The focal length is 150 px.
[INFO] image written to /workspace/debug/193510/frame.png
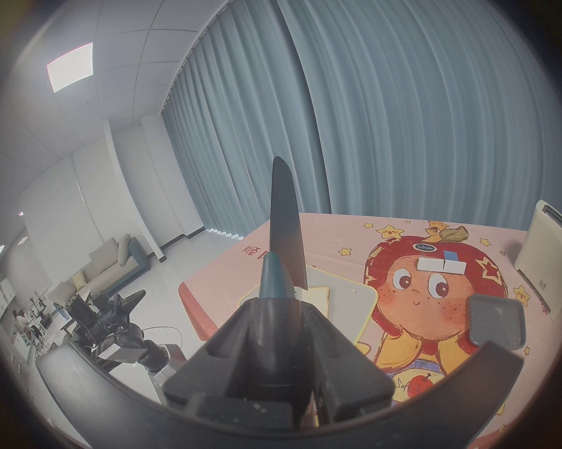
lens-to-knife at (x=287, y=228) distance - 0.4 feet.
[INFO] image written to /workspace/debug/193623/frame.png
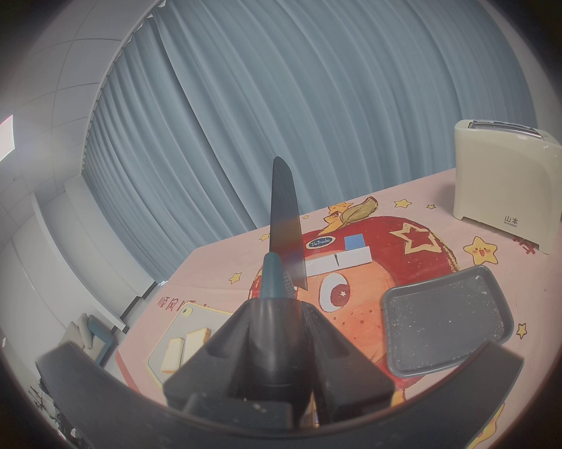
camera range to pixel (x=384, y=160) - 2.4 feet.
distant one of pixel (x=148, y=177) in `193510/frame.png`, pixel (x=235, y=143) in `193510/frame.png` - Pixel (x=148, y=177) in `193510/frame.png`.
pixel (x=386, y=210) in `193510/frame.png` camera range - 3.0 feet.
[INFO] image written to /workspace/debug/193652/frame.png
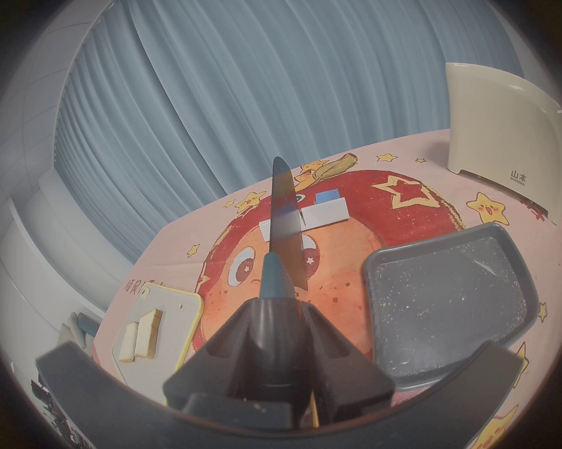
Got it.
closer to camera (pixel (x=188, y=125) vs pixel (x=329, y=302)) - Pixel (x=329, y=302).
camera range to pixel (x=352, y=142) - 2.4 feet.
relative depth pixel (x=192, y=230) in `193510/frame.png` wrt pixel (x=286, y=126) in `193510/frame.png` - 7.2 feet.
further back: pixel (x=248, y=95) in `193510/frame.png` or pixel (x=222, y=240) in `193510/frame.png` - Pixel (x=222, y=240) in `193510/frame.png`.
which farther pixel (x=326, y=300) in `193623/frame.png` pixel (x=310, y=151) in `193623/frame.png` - Pixel (x=310, y=151) in `193623/frame.png`.
